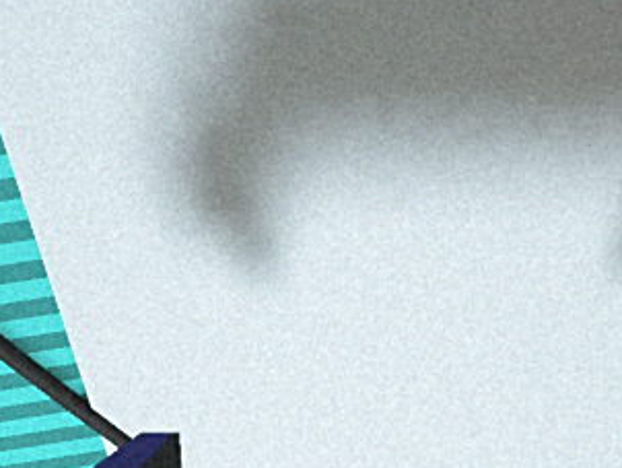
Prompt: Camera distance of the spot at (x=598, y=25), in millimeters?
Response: 124 millimeters

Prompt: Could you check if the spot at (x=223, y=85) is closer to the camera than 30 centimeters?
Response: Yes

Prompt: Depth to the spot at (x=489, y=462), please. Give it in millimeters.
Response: 166 millimeters

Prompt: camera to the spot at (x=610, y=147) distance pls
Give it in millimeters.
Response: 131 millimeters

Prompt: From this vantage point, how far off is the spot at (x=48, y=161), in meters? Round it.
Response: 0.15 meters

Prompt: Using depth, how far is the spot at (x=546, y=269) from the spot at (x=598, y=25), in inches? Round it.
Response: 3 inches

